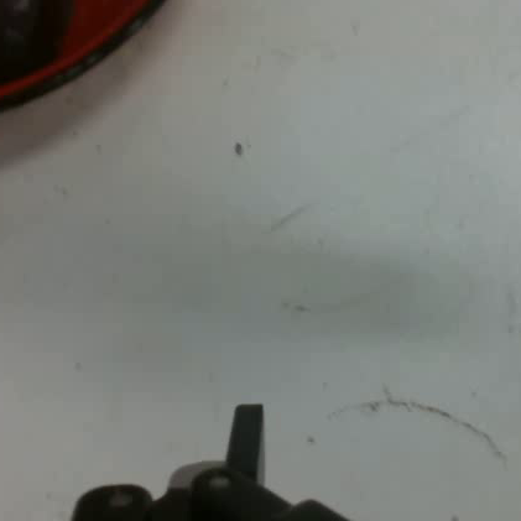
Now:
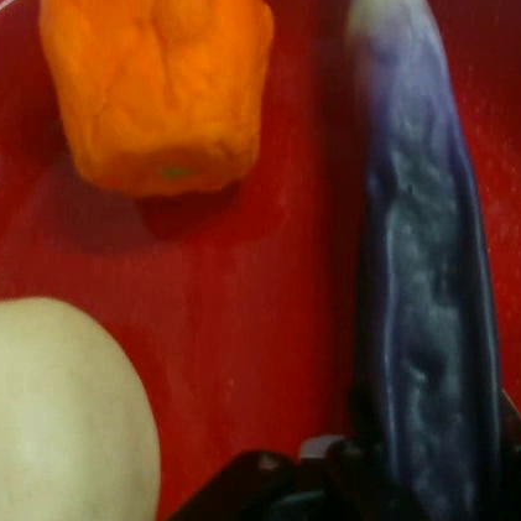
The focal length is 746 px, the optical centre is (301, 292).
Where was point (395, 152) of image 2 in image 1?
out of view
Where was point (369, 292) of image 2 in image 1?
out of view
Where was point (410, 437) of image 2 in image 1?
out of view
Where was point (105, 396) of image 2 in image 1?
out of view
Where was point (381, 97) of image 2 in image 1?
out of view
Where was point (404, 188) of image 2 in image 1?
out of view
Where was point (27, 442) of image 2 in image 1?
out of view
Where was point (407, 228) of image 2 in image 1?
out of view
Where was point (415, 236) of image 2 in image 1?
out of view
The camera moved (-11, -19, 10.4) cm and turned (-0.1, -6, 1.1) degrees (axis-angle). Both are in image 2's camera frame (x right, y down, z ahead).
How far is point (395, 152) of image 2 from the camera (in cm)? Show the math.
Match in image 1: out of view, so can't triangulate
Depth by eye ≈ 16.3 cm
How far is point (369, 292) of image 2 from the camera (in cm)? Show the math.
Match in image 1: out of view, so can't triangulate
Depth by eye ≈ 15.9 cm
